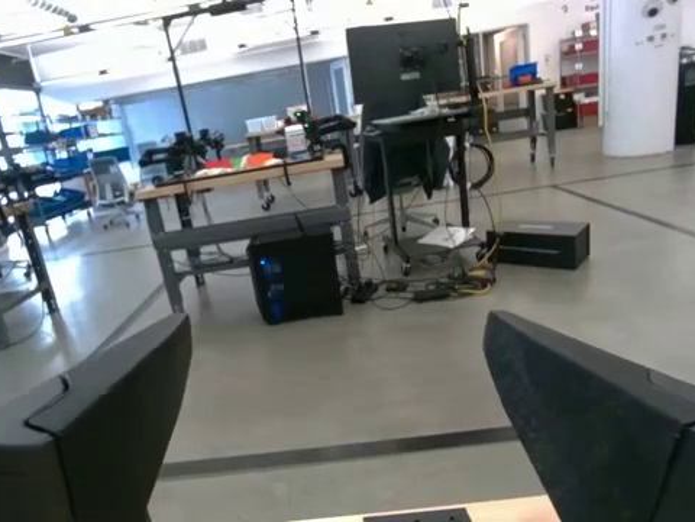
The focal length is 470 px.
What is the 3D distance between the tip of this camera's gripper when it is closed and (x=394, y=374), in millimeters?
1956

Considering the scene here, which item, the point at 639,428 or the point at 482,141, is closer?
the point at 639,428

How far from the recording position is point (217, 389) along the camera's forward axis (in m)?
2.05

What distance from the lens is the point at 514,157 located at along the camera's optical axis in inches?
233.61

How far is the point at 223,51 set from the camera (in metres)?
4.72

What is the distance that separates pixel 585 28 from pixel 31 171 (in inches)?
242.06

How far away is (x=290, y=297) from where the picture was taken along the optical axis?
255.3cm

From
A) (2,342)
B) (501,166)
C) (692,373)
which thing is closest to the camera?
(692,373)

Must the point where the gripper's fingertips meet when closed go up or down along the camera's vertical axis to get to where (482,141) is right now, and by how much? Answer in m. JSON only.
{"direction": "up", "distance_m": 0.848}

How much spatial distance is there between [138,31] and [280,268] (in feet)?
12.42

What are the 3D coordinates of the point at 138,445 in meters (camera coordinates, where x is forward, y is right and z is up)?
(0.076, -0.035, -0.031)

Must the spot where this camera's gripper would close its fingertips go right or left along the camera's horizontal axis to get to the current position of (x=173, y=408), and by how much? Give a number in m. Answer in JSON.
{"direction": "left", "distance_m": 0.035}

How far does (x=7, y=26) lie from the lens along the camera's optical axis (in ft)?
14.58

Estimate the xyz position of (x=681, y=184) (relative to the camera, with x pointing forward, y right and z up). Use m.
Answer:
(4.033, 2.684, 0.615)

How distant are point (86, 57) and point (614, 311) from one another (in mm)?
5295

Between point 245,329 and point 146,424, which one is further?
point 245,329

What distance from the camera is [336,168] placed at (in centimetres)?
264.3

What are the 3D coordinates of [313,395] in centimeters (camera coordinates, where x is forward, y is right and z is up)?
(192.9, -14.3, -54.8)

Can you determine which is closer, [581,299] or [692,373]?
[692,373]

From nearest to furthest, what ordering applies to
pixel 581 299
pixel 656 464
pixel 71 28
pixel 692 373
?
1. pixel 656 464
2. pixel 692 373
3. pixel 581 299
4. pixel 71 28

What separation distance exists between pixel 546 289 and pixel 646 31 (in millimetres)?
4222

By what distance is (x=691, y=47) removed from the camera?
5.92 metres

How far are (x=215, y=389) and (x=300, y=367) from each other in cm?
39.2

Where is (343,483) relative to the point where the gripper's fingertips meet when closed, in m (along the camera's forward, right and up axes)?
(1.353, -0.014, -0.670)

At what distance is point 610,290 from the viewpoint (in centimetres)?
248.2

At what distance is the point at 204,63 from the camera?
4.75 meters

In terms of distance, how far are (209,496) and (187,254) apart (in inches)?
73.12
